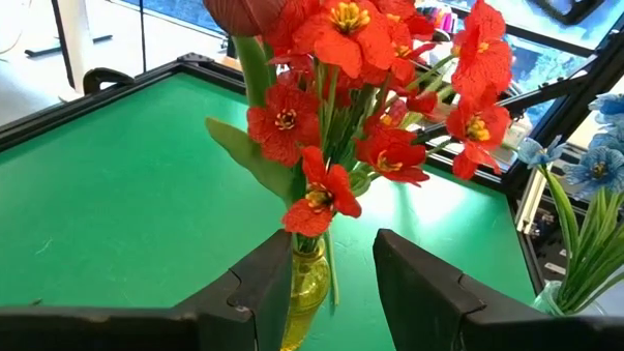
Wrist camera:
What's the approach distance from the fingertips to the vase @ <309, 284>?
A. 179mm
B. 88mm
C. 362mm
B
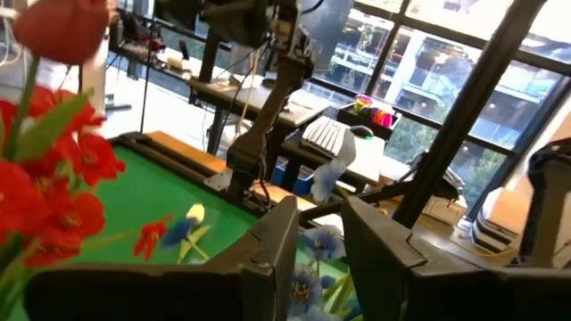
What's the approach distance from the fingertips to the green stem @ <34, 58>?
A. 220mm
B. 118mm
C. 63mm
C
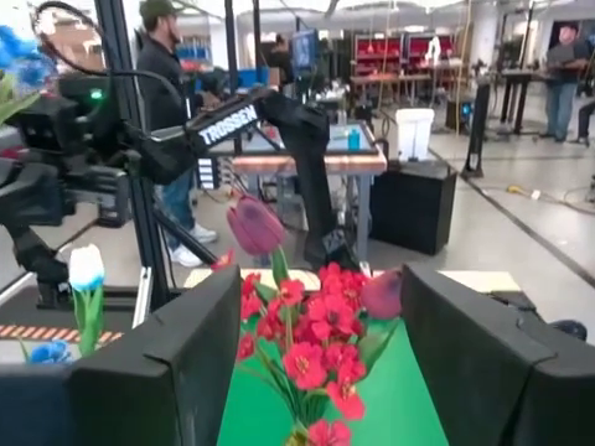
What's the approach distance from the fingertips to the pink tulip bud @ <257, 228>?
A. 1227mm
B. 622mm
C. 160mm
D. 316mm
C
